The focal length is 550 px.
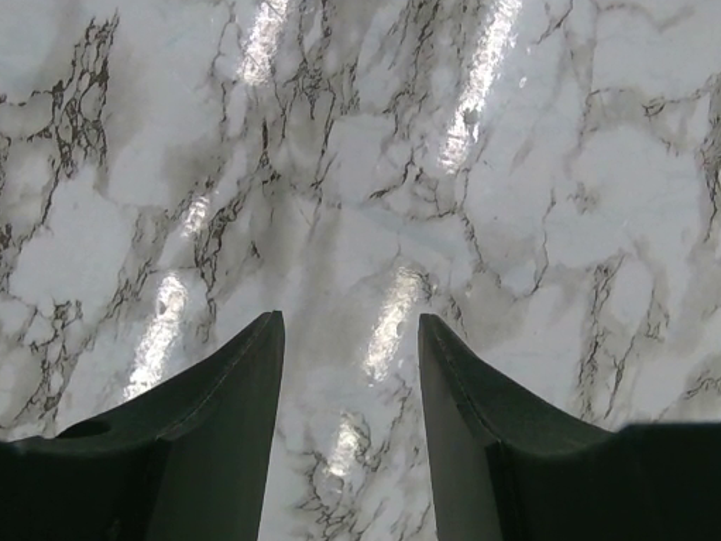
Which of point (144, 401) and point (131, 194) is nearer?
point (144, 401)

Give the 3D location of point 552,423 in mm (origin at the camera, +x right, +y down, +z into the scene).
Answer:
(27, 22, 78)

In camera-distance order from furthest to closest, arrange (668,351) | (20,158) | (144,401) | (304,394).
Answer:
(668,351) → (304,394) → (20,158) → (144,401)

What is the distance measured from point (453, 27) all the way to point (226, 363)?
21.2 centimetres

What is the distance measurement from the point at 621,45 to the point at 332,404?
232 mm

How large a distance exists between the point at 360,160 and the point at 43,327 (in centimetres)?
15.9

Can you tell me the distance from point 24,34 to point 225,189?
100mm

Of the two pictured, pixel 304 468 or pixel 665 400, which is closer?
pixel 304 468

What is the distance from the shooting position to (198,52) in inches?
9.36

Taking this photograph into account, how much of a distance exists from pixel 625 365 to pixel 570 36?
6.98 inches

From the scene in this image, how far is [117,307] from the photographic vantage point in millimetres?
248

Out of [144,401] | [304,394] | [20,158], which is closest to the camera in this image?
[144,401]

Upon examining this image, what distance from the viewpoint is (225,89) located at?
242 mm

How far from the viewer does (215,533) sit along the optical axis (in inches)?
3.27

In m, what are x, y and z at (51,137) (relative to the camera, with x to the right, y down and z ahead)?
(-0.130, -0.056, 0.233)

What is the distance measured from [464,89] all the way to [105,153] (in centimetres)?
16.6

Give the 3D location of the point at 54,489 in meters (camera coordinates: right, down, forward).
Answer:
(-0.026, 0.018, 0.047)

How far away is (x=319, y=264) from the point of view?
26.2 centimetres

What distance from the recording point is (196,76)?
0.785ft

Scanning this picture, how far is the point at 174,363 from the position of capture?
256 mm

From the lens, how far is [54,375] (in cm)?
24.7

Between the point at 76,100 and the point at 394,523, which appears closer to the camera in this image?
the point at 76,100

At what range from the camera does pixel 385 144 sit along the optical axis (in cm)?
25.9
